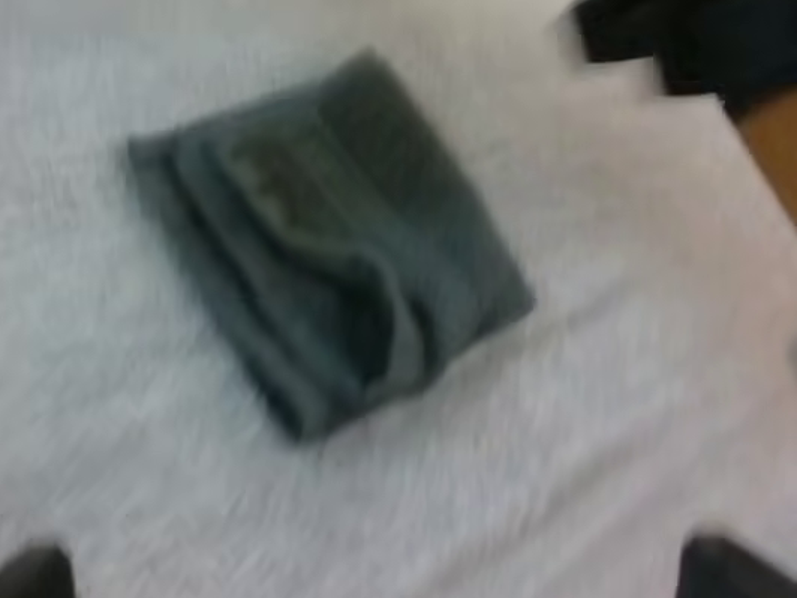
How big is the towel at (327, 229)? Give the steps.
Physical size ≈ 14.7 cm
Edges: (250, 104), (425, 387)
Size in pixels = √((425 − 250)² + (387 − 104)²) = 333 px
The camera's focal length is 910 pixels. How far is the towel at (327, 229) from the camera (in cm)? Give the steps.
Depth = focal length × physical size / size in pixels = 910 × 14.7 / 333 = 40.2 cm
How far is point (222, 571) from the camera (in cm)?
32.6
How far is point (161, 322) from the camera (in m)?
0.351
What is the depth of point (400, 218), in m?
0.419
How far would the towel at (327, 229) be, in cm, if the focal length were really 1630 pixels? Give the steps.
Depth = focal length × physical size / size in pixels = 1630 × 14.7 / 333 = 72.0 cm
